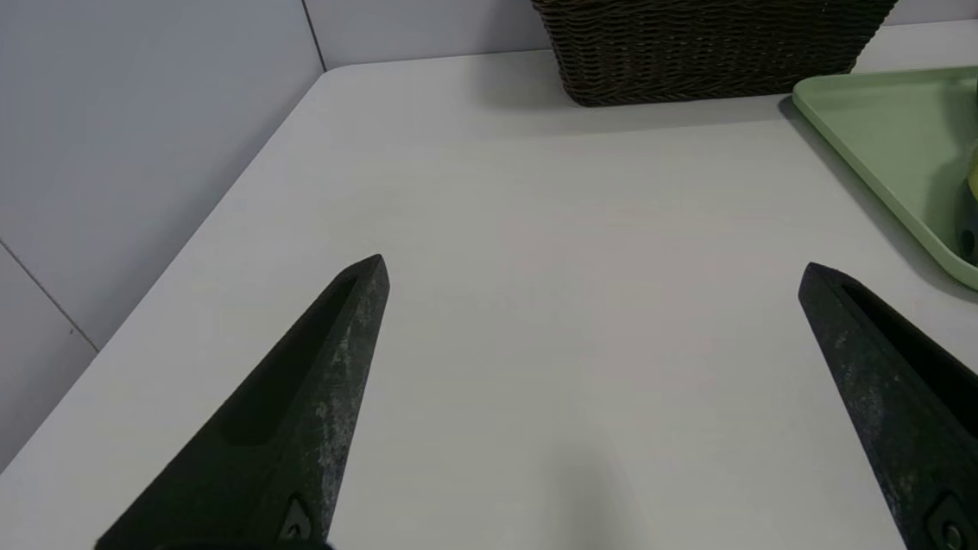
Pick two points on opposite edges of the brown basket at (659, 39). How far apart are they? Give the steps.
Physical size ≈ 24.1 cm
Edge pixels: (552, 41), (867, 41)
Size in pixels = 867 - 552 = 315 px
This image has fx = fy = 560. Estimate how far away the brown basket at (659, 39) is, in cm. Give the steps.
Depth = focal length * physical size / size in pixels = 560 * 24.1 / 315 = 42.8 cm
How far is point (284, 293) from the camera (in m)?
0.303
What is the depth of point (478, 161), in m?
0.404
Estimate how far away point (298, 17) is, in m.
0.540
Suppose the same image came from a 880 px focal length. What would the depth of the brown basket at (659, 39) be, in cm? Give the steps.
Depth = focal length * physical size / size in pixels = 880 * 24.1 / 315 = 67.3 cm
